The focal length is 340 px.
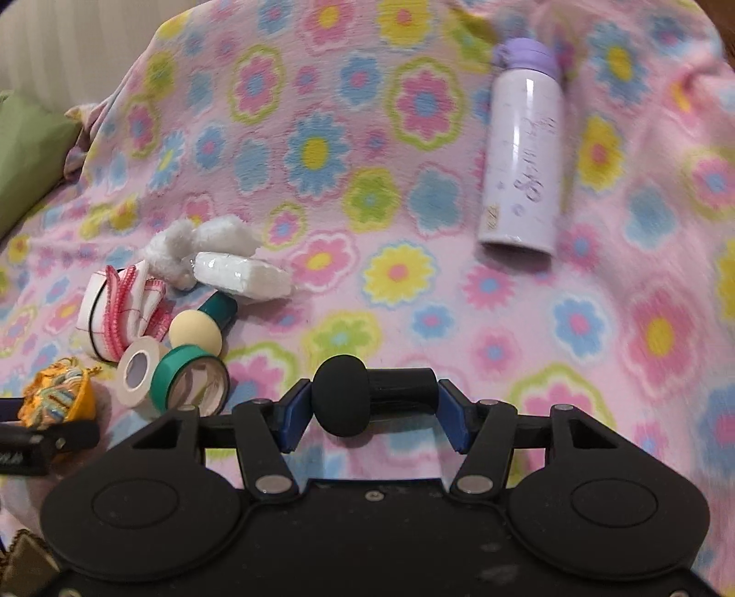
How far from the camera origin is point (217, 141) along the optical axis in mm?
296

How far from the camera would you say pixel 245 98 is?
27.7 cm

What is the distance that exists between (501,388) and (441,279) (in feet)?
0.324

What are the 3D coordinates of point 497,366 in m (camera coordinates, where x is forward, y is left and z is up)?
(0.189, -0.070, -0.037)

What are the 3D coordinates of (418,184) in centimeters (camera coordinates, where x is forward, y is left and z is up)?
(27.9, -3.5, 10.0)

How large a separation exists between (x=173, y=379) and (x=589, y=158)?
1.063 ft

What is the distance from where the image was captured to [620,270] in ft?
0.621

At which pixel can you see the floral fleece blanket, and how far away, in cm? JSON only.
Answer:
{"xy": [321, 137], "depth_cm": 28.0}

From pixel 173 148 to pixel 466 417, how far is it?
39.3 centimetres

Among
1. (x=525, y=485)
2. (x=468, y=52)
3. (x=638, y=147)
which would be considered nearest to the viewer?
(x=525, y=485)

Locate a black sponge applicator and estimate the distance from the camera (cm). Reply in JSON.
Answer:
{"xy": [367, 394], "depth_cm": 13.1}

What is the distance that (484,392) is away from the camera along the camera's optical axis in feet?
0.584

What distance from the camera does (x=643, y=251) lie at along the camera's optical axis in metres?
0.174

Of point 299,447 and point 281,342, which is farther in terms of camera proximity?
point 281,342

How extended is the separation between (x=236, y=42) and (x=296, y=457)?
370 mm

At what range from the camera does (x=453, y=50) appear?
0.771ft

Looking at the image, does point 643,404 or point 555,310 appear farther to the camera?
point 555,310

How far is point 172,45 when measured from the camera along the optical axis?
0.253 metres

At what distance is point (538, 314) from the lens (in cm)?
21.0

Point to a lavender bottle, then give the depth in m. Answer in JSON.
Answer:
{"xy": [524, 155], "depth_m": 0.219}
